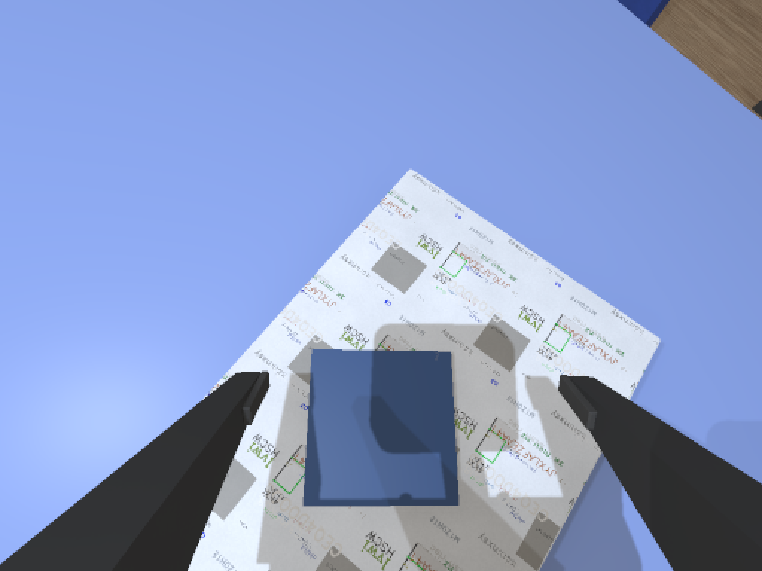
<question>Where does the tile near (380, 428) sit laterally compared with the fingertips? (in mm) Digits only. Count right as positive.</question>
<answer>-10</answer>
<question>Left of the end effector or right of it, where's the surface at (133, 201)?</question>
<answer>left</answer>
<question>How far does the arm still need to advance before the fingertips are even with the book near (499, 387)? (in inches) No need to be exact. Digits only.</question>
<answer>2</answer>
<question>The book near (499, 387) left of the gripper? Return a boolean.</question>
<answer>false</answer>
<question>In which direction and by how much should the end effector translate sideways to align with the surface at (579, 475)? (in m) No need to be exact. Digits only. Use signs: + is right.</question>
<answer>0.07</answer>
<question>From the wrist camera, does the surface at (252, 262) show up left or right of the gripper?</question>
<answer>left</answer>
